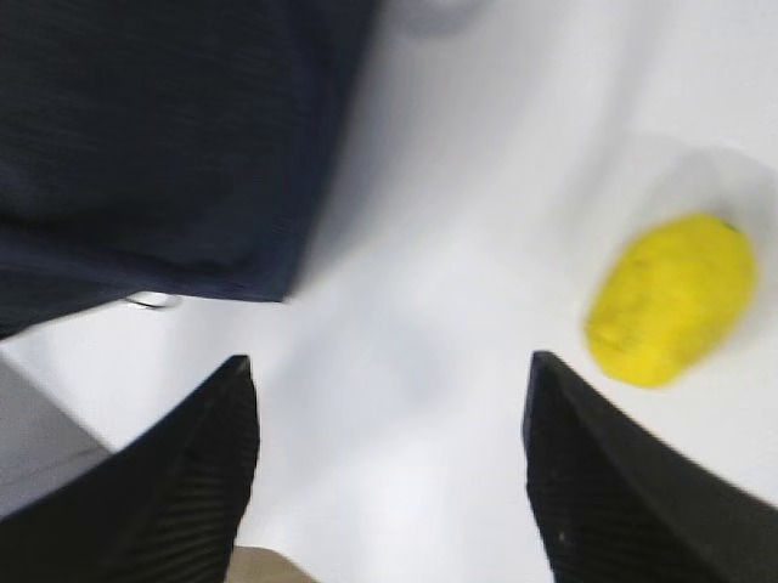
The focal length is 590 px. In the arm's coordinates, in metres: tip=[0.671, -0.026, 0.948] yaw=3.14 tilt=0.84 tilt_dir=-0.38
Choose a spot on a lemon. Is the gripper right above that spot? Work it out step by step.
Lemon: at (670, 298)
Spot straight below the gripper: (650, 300)
Gap right in the picture ~ 0.007 m
Gap up in the picture ~ 0.002 m
Picture right, in the arm's axes = (cos(yaw), sin(yaw)) = (cos(3.14), sin(3.14)) = (-1.000, 0.002)
Picture up, in the arm's axes = (-sin(yaw), cos(yaw)) = (-0.002, -1.000)
Move = gap right * picture right + gap up * picture up = 0.007 * (-1.000, 0.002) + 0.002 * (-0.002, -1.000) = (-0.007, -0.002) m
New position = tip + move = (0.671, -0.026) + (-0.007, -0.002) = (0.664, -0.028) m
Length of the move = sqrt((-0.007)**2 + (-0.002)**2) = 0.007 m
Lined up (within 0.02 m)? 0.007 < 0.02, so yes
